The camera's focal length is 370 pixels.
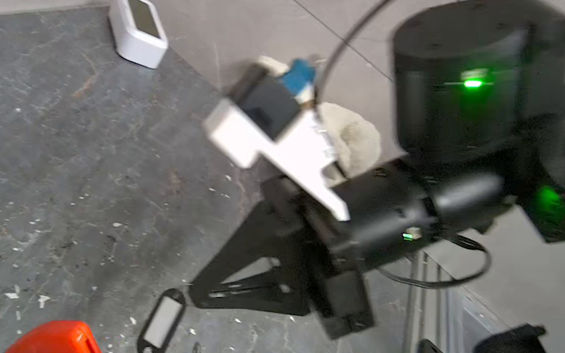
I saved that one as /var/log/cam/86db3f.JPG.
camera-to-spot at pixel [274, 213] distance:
9.5 inches
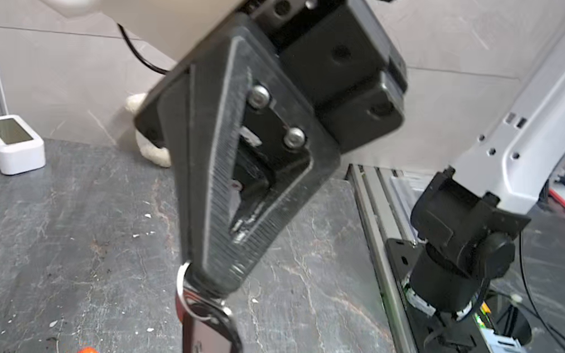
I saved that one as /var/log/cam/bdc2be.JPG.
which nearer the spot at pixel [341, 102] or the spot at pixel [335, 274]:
the spot at pixel [341, 102]
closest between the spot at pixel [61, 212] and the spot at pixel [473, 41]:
the spot at pixel [61, 212]
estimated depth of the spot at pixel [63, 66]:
26.2 inches
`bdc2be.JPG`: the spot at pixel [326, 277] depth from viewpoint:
19.6 inches
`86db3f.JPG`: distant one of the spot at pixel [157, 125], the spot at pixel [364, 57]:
the spot at pixel [364, 57]
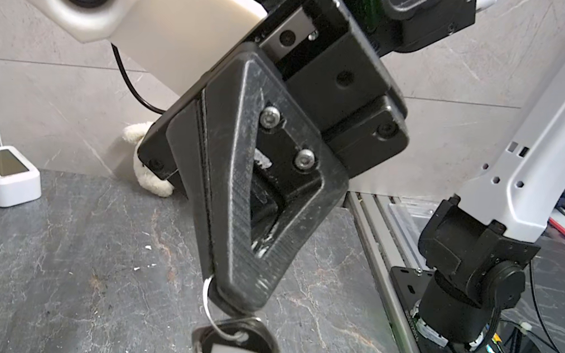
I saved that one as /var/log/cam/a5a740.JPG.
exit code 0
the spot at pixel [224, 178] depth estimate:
4.5 inches
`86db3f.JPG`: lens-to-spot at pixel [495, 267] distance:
29.4 inches
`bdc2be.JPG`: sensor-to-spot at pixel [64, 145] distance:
25.9 inches
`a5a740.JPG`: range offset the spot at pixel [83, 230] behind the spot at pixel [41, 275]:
3.7 inches
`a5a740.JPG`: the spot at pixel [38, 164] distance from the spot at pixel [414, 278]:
28.3 inches
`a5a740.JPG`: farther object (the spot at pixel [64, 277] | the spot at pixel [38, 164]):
the spot at pixel [38, 164]
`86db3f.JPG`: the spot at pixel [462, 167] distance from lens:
10.0 inches
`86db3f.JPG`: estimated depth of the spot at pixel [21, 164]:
13.4 inches
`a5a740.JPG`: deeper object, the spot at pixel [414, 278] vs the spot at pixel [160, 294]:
the spot at pixel [414, 278]
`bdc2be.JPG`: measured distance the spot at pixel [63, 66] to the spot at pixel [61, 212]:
12.5 inches
